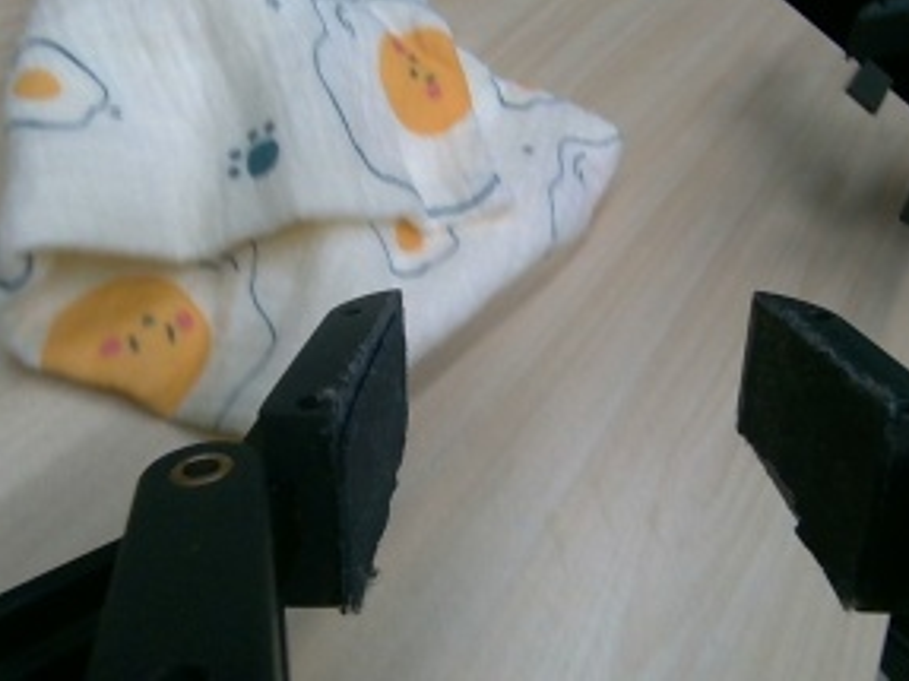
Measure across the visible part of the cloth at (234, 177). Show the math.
Real size ≈ 16.9 cm
Edge pixels: (11, 177), (609, 177)
Apparent size = 609 - 11 = 598 px
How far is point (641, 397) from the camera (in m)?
0.214
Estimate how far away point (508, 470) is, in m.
0.184
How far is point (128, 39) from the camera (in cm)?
16.8
